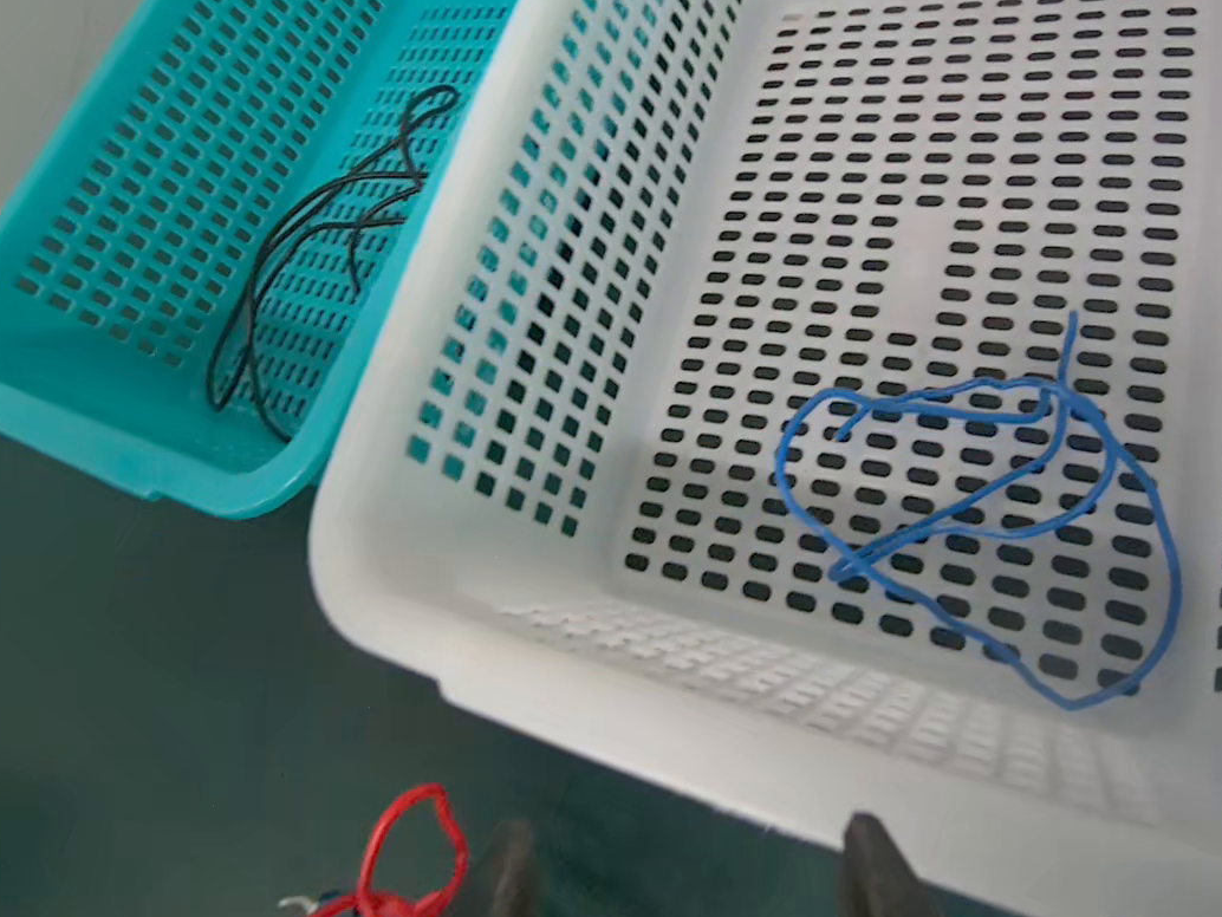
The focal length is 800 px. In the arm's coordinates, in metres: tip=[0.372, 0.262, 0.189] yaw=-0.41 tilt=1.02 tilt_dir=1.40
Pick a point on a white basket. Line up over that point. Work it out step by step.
White basket: pixel (994, 31)
Spot straight below the gripper: (880, 869)
Offset right in the image ≈ 0.084 m
Offset up in the image ≈ 0.283 m
Image right, in the arm's axes = (cos(yaw), sin(yaw)) = (cos(-0.41), sin(-0.41)) = (0.917, -0.399)
Image up, in the arm's axes = (-sin(yaw), cos(yaw)) = (0.399, 0.917)
Move = offset right · image right + offset up · image up = 0.084 · (0.917, -0.399) + 0.283 · (0.399, 0.917) = (0.190, 0.226) m
Target = tip + move = (0.372, 0.262) + (0.190, 0.226) = (0.562, 0.488) m
Distance to move = √(0.190² + 0.226²) = 0.295 m
Lined up before moving (within 0.02 m)? 0.295 ≥ 0.02, so no
